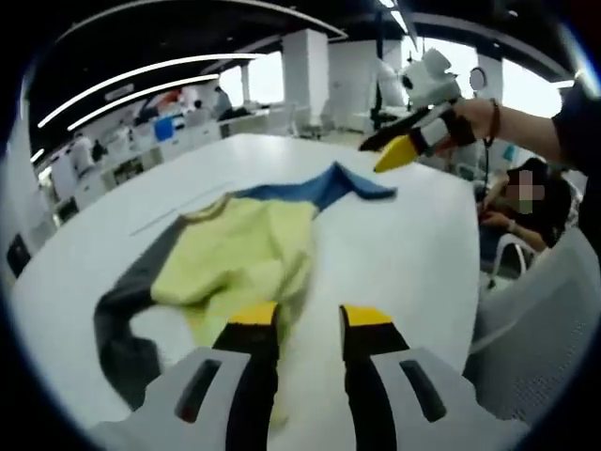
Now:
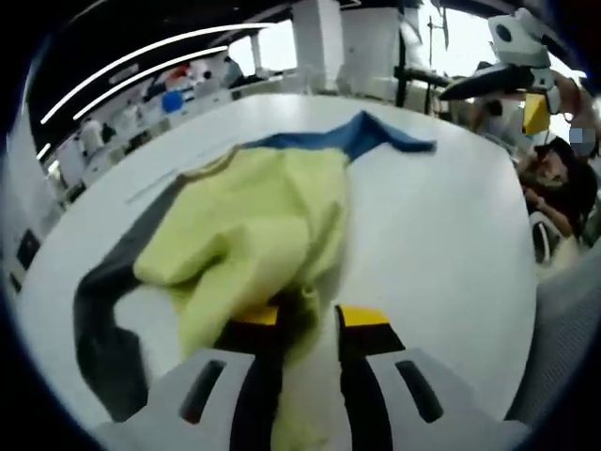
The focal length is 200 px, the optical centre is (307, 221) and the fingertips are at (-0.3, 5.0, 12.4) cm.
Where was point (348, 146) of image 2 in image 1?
[319, 198]
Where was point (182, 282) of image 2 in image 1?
[194, 303]
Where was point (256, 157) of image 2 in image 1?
[245, 208]
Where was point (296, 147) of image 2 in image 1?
[277, 199]
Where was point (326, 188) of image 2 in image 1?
[297, 239]
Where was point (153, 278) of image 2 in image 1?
[169, 300]
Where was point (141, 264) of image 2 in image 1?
[157, 289]
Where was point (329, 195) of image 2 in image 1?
[298, 245]
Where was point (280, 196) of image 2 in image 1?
[264, 245]
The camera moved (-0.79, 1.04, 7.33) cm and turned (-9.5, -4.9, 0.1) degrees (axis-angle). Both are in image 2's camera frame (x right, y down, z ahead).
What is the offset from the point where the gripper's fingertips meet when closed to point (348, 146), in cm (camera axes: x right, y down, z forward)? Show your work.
Match in image 1: (319, 198)
Lens distortion: too large to triangulate
Depth by eye ≈ 28.0 cm
Right of the camera ≈ 6.1 cm
Down from the camera ≈ -11.3 cm
From the fingertips = (right, down, depth) − fingertips = (6.1, -11.3, 28.0) − (-0.3, 5.0, 12.4) = (6.4, -16.3, 15.6) cm
Would closing now pinch that exact spot? no
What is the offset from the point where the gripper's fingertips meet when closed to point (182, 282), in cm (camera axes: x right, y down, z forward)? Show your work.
Match in image 1: (194, 303)
Lens distortion: too large to triangulate
Depth by eye ≈ 13.8 cm
Right of the camera ≈ -10.5 cm
Down from the camera ≈ 5.1 cm
From the fingertips = (right, down, depth) − fingertips = (-10.5, 5.1, 13.8) − (-0.3, 5.0, 12.4) = (-10.2, 0.1, 1.4) cm
Would closing now pinch that exact spot? no
